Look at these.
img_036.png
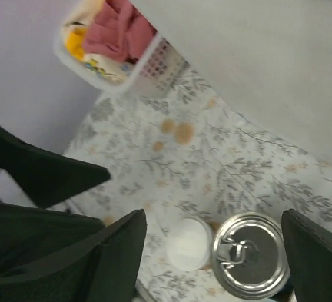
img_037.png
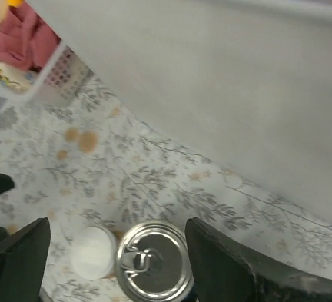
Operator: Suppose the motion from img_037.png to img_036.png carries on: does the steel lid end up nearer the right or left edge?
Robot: right
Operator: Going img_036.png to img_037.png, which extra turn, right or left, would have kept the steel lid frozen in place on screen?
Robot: left
